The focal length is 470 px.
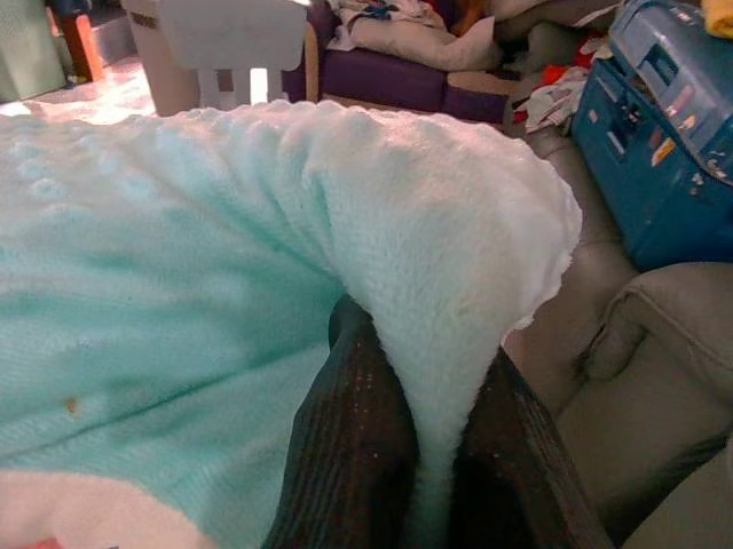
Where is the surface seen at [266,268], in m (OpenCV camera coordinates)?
(-0.023, -0.001, 0.110)

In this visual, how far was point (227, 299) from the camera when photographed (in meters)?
0.109

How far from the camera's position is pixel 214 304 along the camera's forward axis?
0.108 m

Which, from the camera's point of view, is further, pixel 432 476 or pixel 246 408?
pixel 246 408

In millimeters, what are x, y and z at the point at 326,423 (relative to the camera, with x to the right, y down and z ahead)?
(-5, 19, 58)

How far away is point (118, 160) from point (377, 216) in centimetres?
10.6

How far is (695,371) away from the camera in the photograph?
522 mm

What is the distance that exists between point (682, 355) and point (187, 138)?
23.58 inches

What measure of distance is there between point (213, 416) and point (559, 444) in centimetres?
6.9

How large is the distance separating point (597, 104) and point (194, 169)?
110.1 cm

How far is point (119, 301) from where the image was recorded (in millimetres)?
104

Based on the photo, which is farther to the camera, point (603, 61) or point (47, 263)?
point (603, 61)

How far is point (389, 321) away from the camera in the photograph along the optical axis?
65 mm

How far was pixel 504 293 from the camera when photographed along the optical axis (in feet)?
0.213

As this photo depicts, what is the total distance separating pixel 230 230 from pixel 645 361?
2.212ft

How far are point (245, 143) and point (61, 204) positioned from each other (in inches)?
1.99

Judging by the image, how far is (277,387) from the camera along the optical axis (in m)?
0.104

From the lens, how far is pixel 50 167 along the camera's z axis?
148mm

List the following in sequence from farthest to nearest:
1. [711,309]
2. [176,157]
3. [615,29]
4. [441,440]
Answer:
[615,29], [711,309], [176,157], [441,440]

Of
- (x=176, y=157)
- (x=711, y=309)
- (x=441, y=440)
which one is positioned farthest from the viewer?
(x=711, y=309)

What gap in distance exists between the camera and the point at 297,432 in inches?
2.39

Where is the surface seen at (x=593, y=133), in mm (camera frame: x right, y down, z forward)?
(492, -305, 1002)

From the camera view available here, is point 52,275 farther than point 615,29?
No
